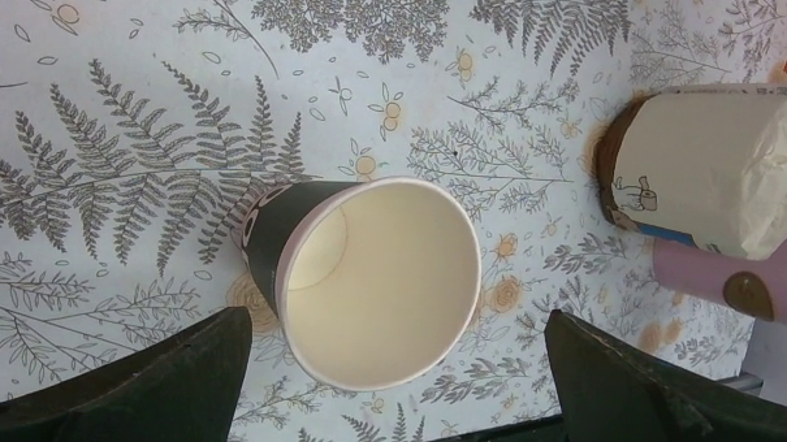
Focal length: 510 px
Need to know: does aligning with the cup seen at (x=366, y=268) require a leftward move of the jaws? Return a boolean.
Answer:
True
Need to know: does aligning with the pink holder seen at (x=785, y=289) require a leftward move of the jaws? Return a boolean.
Answer:
False
What distance along the pointing axis separates the jaws from the pink holder seen at (x=785, y=289)?
Answer:
15.4 centimeters.
